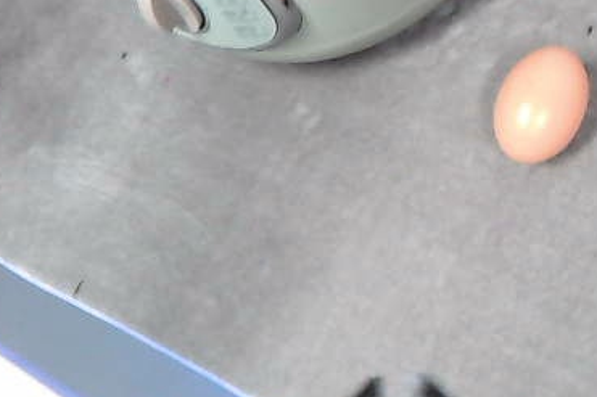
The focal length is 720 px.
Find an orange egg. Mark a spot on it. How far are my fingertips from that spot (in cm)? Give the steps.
Where the fingertips would meet: pixel (399, 394), depth ≈ 13.4 cm
Orange egg: pixel (543, 95), depth ≈ 34.4 cm
Ahead = object depth - fingertip depth = 34.4 - 13.4 = 21.0 cm
Right of the fingertips ≈ 6.8 cm
Down from the fingertips ≈ -10.1 cm
Total distance = √(ahead² + right² + down²) = √(21.0² + 6.8² + (-10.1)²) = 24.3 cm
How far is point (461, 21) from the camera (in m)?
0.414
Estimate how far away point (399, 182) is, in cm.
39.6
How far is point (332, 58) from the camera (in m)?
0.434
